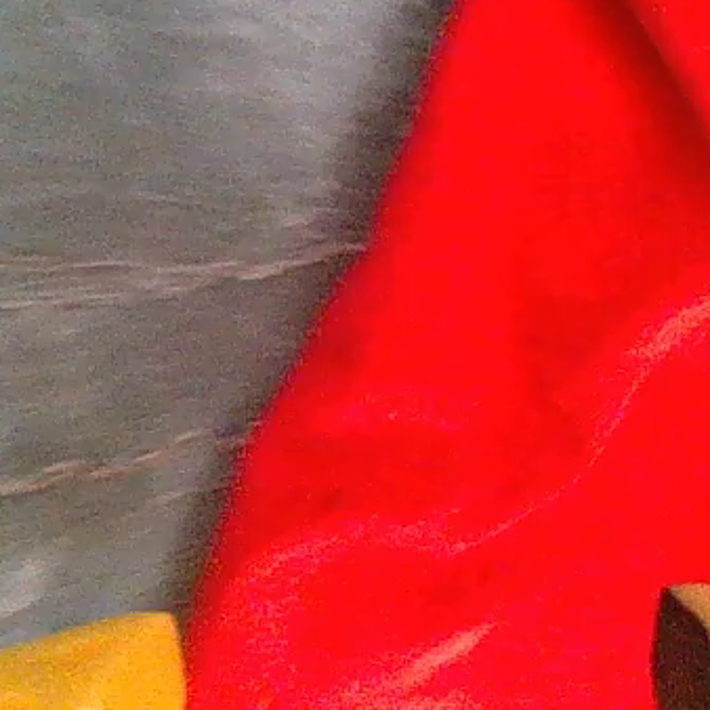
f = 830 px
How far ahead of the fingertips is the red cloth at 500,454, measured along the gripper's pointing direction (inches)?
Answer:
0.9 in forward.
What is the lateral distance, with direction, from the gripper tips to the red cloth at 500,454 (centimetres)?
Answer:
Roughly 1.1 cm to the right for the red cloth at 500,454.
